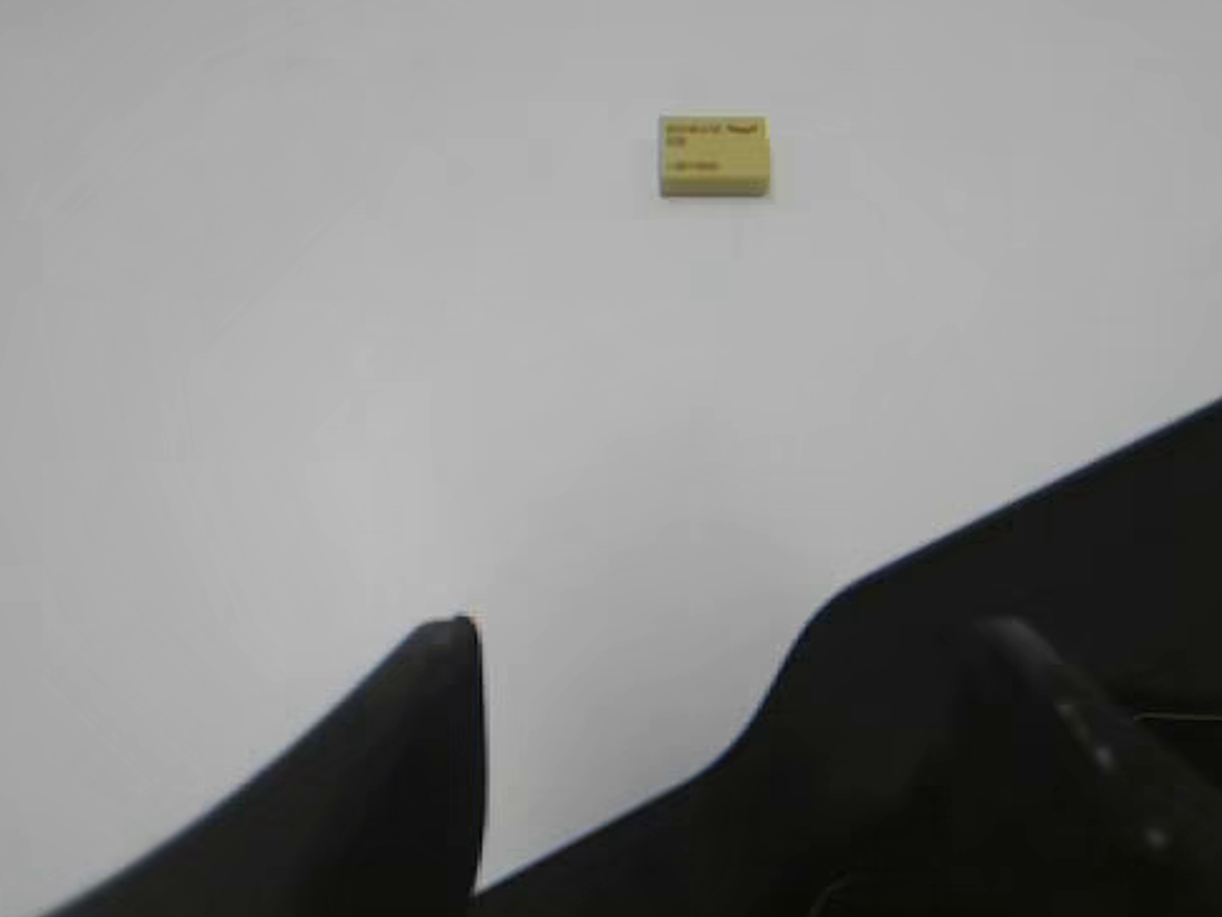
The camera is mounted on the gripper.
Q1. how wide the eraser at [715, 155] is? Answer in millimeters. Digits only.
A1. 32

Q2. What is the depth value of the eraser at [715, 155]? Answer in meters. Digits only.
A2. 0.356

